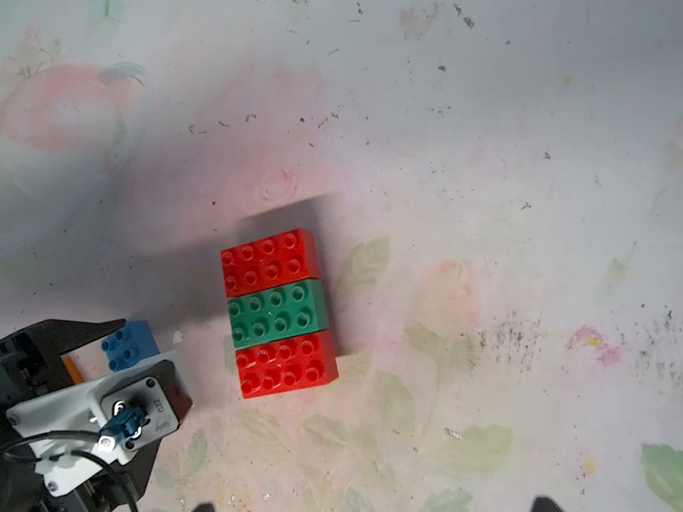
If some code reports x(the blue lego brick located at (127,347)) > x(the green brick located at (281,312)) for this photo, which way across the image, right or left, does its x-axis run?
Left
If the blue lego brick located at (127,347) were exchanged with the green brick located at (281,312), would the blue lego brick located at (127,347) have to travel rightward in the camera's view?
Yes
